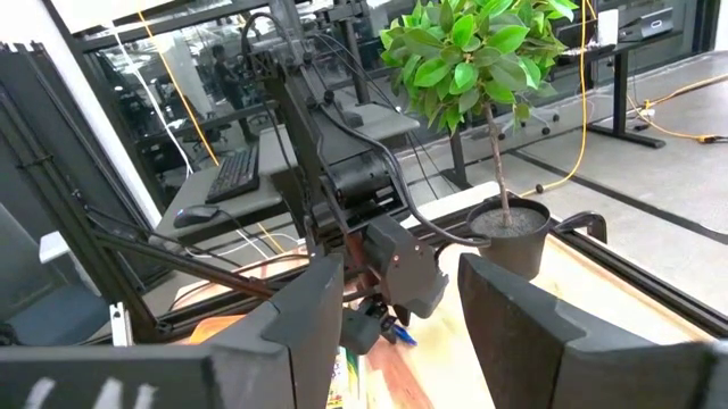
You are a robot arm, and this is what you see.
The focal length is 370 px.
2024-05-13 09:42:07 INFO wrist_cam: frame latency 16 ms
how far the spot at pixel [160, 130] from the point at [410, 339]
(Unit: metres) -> Approximately 3.75 m.
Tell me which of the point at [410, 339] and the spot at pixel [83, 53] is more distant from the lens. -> The spot at pixel [83, 53].
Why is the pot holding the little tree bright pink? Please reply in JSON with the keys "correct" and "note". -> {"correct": false, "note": "The pot is not pink; it is black or dark grey."}
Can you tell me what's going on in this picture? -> A black robot arm reaches down to a wooden tabletop beside a potted leafy plant, seen between dark gripper fingers in a room with desks and cables.
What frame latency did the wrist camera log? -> 16 ms
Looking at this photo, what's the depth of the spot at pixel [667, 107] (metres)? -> Approximately 3.32 m.
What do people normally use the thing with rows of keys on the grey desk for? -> Typing on a computer
